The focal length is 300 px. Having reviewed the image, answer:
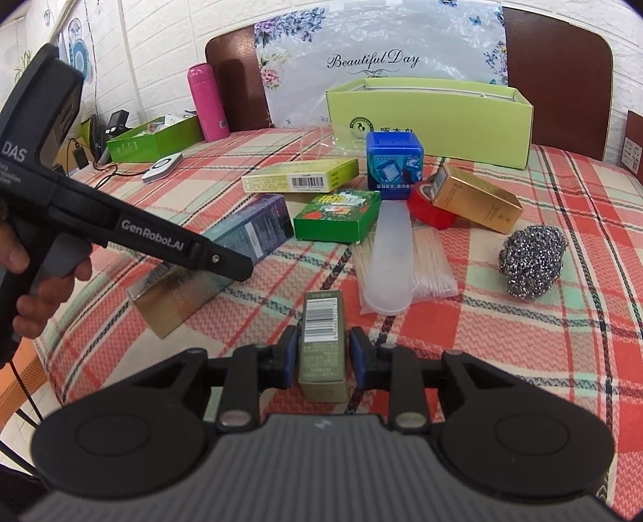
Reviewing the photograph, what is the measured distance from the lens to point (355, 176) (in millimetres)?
308

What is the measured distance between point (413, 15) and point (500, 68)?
16.7 cm

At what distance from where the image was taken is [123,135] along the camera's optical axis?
0.665 m

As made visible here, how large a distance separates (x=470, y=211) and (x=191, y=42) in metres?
0.770

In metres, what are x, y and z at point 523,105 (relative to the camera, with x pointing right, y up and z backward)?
(0.235, 0.183, -0.256)

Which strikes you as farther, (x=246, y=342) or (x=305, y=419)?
(x=246, y=342)

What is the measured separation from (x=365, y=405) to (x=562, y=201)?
0.314 meters

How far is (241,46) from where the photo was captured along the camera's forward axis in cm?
51.2

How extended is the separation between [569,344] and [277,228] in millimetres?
235

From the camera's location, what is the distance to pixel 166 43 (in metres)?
0.581

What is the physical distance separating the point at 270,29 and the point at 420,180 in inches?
18.93

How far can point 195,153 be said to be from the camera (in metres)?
0.541

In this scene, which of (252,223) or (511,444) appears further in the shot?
(252,223)

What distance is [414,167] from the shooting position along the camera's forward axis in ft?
0.855

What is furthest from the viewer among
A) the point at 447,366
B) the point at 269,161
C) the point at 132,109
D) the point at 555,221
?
the point at 132,109

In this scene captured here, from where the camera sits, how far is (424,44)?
381 mm

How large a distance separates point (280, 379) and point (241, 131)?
2.210 ft

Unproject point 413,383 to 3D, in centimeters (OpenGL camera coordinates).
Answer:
(2.4, -3.3, -7.3)

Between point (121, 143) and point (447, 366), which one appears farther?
point (121, 143)

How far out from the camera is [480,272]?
19.7cm

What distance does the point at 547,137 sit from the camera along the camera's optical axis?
37.6 centimetres

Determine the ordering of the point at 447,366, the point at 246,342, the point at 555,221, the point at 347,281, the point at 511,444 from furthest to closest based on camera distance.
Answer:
the point at 555,221, the point at 347,281, the point at 246,342, the point at 447,366, the point at 511,444

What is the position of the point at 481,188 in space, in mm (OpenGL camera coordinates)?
(126, 58, -209)
